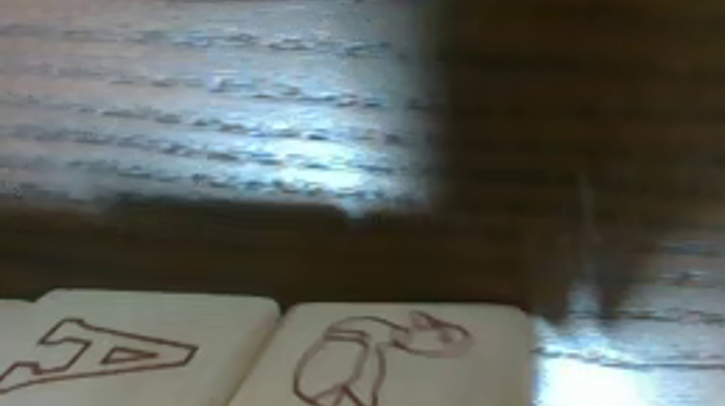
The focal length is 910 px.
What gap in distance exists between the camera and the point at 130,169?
0.372 ft

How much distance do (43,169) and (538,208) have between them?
0.058m

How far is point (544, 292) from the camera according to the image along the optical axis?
0.354 ft

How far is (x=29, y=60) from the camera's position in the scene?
0.364ft

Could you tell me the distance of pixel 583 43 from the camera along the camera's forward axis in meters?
0.096

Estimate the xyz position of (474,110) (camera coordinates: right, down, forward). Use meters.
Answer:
(0.013, -0.010, 0.102)

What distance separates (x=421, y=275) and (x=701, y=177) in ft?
0.116

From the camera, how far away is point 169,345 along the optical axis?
10.6cm

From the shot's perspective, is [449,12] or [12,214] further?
[12,214]

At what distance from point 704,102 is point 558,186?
1.9 centimetres

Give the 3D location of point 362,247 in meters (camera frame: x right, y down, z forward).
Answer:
(0.001, 0.005, 0.111)

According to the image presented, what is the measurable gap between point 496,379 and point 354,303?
0.082 feet

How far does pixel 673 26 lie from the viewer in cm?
9.4

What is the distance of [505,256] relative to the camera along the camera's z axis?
0.352ft

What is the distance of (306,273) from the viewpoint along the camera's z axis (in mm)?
113

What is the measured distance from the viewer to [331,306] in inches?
4.45

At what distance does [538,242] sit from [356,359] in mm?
25

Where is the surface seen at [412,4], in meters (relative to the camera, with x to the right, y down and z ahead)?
(0.006, -0.021, 0.099)

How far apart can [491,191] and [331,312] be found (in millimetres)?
24

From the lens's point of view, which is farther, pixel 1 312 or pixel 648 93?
pixel 1 312
